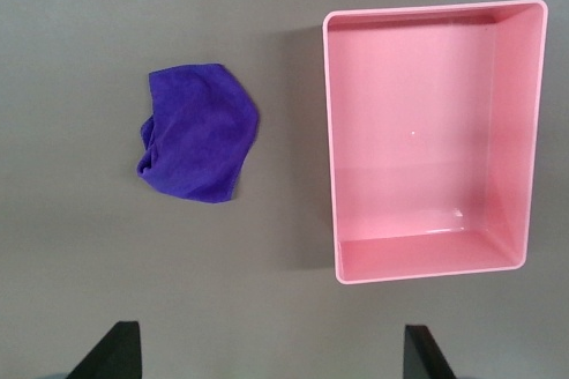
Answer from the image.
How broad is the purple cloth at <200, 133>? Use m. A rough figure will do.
roughly 0.14 m
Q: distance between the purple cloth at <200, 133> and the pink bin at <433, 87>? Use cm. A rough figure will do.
roughly 31 cm
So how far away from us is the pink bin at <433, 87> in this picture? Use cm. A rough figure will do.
roughly 58 cm
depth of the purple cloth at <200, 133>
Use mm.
roughly 569 mm
